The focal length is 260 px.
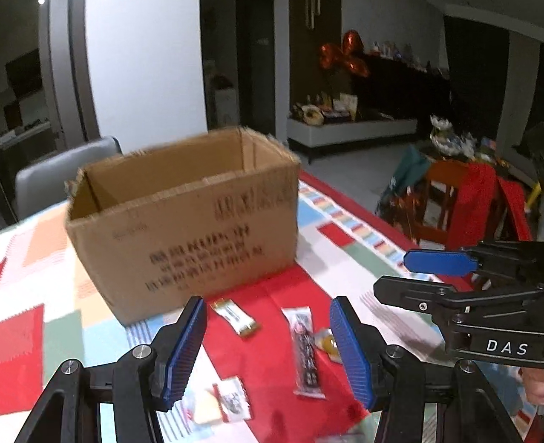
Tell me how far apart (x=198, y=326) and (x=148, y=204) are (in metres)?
0.134

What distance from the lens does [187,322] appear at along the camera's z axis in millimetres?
92

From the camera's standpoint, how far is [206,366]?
226mm

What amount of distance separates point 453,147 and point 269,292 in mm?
2042

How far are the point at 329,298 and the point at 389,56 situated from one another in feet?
11.331

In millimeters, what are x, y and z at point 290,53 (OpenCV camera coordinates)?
(178, -1602, 2131)

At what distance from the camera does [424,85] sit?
9.871 feet

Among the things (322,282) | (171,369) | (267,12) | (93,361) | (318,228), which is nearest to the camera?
(171,369)

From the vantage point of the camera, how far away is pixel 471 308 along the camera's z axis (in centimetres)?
9.7

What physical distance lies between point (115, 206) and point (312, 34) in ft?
8.559

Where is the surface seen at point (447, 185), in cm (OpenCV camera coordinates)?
(43.1, -9.5, 53.8)

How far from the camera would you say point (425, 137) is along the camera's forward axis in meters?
3.396

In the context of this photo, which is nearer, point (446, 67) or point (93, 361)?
point (93, 361)

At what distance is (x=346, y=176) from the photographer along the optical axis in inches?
89.06

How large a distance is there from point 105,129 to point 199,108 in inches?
20.68

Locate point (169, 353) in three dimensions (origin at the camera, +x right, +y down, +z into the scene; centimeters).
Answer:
(-3.4, 4.3, 7.3)

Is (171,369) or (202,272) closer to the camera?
(171,369)

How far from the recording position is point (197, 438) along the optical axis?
0.537ft

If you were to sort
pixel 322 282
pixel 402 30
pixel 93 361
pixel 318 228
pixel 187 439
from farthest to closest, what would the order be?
1. pixel 402 30
2. pixel 318 228
3. pixel 322 282
4. pixel 93 361
5. pixel 187 439

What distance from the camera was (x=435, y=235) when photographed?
0.573m

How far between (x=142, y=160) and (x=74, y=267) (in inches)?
8.60

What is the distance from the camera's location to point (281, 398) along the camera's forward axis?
20.0 cm

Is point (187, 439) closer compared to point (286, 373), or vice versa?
point (187, 439)
